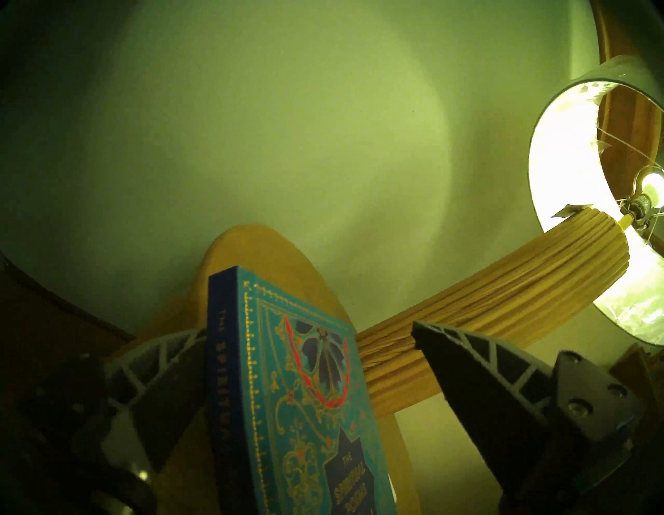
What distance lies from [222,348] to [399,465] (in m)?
0.401

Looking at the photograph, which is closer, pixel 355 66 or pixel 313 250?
pixel 355 66

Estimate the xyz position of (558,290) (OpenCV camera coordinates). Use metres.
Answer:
(0.274, 0.041, 0.263)

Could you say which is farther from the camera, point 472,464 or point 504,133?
point 472,464

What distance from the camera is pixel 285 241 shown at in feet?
1.354

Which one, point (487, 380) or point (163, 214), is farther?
point (163, 214)

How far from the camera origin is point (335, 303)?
0.510m

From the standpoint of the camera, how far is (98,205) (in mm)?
414

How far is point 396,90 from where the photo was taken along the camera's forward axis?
42.1 cm

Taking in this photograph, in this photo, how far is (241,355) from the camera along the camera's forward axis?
81 millimetres

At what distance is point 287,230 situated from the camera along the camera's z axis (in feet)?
1.901

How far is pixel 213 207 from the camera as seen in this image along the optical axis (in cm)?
49.4

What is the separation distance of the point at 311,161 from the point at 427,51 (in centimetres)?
28.2

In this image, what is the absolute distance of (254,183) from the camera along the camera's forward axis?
48.0 cm

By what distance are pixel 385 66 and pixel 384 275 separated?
0.575 m

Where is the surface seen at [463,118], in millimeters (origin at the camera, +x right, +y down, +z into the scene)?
(279, -287, 487)

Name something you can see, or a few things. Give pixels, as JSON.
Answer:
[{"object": "blue book", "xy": [305, 395]}]

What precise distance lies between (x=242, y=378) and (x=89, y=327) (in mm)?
830
